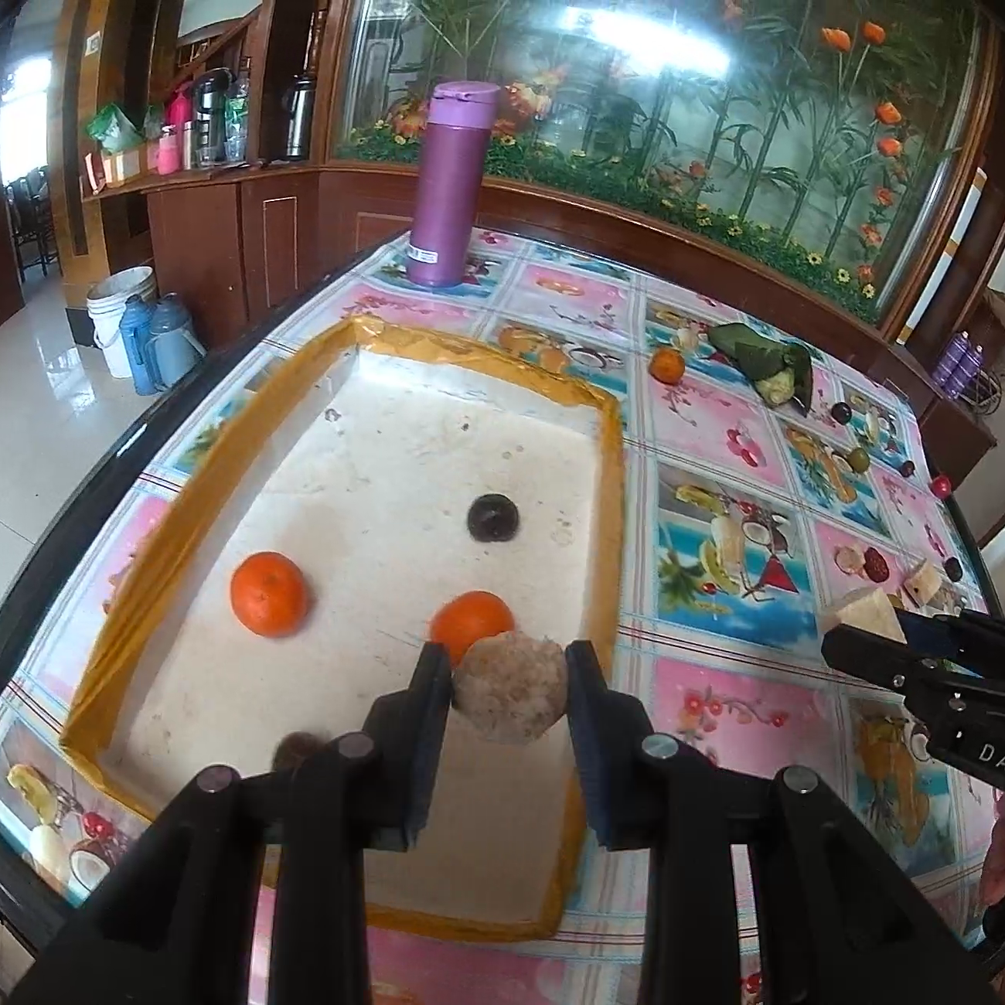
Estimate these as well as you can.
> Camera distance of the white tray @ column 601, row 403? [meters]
0.287 meters.
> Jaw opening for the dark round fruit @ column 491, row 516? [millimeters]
27 millimeters.
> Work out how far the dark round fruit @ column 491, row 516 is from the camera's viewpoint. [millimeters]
233 millimeters.
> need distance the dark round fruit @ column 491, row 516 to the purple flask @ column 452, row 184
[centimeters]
34.1 centimeters.
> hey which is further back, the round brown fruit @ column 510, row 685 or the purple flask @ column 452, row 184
The purple flask.
